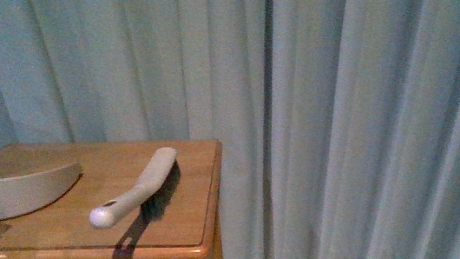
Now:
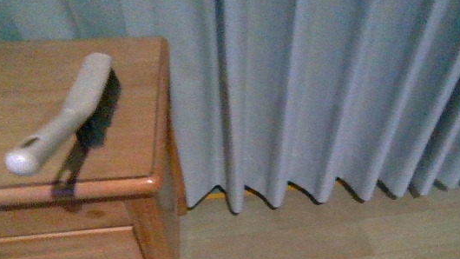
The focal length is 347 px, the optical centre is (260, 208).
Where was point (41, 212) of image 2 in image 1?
out of view
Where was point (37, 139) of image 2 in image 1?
[115, 202]
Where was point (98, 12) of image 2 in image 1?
[169, 122]
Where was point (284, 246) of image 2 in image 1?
out of view
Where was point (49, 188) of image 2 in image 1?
[112, 251]
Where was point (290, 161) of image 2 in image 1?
[328, 255]
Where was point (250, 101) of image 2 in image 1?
[291, 197]
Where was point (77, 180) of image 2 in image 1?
[136, 245]
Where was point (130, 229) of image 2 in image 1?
out of view
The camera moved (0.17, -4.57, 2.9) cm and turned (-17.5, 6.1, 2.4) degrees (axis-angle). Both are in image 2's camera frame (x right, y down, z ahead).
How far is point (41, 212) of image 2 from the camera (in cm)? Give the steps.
Same point in image 1: out of view, so can't triangulate
Depth ≈ 41.5 cm
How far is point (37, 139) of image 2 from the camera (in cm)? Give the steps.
Same point in image 1: (115, 202)
Lens distortion: small
Corrected for the turn = (115, 202) rotated by (17.5, -6.1, -2.4) degrees = (57, 96)
Disparity in y = 96 - 139 = -43 px
Pixels from centre = 96 - 208 = -112 px
Depth = (focal length × move down - pixels from centre × move ahead) / disparity = (347 × (-4.57) - (-112) × 2.9) / (-43) = (-1585.79 - (-324.8)) / (-43) = -1260.99 / (-43) = 29.3 cm
